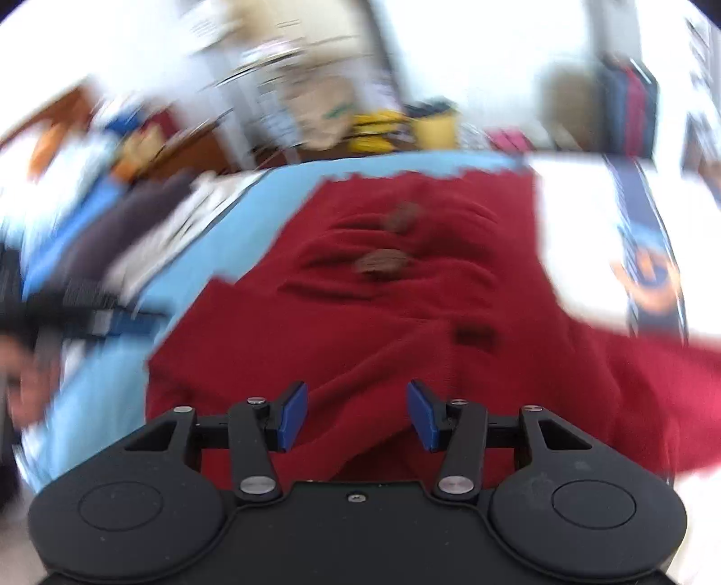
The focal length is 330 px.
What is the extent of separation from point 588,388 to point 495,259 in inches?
5.52

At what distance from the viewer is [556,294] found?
227 millimetres

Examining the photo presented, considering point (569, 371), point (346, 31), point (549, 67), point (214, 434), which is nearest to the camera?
point (214, 434)

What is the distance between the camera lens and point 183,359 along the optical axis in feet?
0.983

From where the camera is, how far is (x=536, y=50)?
107.8cm

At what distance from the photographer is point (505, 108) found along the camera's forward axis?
137.3 centimetres

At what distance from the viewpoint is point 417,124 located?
1.310 metres

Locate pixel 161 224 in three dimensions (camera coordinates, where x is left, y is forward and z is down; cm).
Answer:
(37.3, 55.4, -17.0)

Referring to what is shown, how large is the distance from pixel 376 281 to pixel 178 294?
330mm

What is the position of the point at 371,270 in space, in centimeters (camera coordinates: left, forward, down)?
(-1.4, 29.2, -3.7)

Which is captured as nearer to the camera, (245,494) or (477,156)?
(245,494)

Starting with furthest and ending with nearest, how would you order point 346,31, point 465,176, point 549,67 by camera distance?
point 346,31 > point 549,67 > point 465,176

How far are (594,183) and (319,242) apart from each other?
36.4 centimetres

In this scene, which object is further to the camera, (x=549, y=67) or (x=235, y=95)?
(x=235, y=95)

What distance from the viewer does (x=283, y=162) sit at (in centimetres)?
166.6

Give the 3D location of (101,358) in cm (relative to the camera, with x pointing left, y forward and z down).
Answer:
(39.1, 40.5, 7.1)

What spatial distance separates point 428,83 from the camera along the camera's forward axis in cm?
140.2

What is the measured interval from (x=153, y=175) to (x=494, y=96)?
162.1 cm

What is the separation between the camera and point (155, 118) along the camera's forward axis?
1.138 m

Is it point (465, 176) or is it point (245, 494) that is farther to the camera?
point (465, 176)

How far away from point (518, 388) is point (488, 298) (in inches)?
3.03

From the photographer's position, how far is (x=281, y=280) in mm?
348

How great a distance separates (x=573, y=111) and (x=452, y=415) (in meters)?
1.909
